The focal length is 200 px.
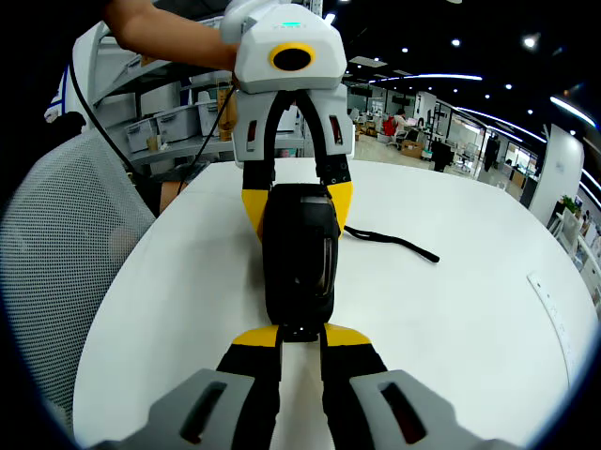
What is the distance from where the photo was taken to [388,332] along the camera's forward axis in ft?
0.419

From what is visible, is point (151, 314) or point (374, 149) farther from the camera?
point (374, 149)

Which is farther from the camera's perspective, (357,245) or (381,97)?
(381,97)

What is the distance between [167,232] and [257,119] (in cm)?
18.9

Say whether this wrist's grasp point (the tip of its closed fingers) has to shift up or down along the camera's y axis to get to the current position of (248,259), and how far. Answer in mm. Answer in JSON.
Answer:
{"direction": "up", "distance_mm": 35}

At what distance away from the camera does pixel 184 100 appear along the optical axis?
5.888ft

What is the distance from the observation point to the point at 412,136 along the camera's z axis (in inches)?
147.83

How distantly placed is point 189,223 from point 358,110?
5485 mm

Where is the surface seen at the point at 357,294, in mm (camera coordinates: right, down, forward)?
(44, 53, 157)

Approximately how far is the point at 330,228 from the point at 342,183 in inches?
2.06

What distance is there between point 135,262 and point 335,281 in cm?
22.4

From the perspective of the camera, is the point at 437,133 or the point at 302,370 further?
the point at 437,133

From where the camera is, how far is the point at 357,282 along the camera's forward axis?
169 millimetres

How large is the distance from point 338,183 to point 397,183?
0.296 meters

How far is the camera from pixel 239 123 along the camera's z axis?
0.130m

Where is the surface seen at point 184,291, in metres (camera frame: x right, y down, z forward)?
(-0.107, 0.053, 0.149)

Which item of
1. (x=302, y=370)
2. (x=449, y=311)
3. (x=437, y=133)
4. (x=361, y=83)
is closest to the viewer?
(x=302, y=370)

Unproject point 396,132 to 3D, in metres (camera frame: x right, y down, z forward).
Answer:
(2.181, -2.354, 3.906)

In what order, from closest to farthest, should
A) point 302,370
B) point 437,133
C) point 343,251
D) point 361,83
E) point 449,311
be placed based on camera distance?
point 302,370, point 449,311, point 343,251, point 437,133, point 361,83

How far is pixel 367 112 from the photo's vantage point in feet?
15.682

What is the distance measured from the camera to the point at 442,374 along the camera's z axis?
0.090 metres

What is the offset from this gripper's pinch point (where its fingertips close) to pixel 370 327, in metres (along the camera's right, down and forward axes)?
(0.046, 0.011, 0.006)

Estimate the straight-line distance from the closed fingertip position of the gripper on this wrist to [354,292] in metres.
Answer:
0.053

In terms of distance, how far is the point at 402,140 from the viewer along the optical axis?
386.0cm

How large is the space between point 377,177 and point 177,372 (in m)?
0.440

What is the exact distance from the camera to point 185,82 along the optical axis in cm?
157.2

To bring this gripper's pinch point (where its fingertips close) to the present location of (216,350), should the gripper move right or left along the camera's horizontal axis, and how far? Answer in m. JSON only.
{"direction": "left", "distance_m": 0.066}
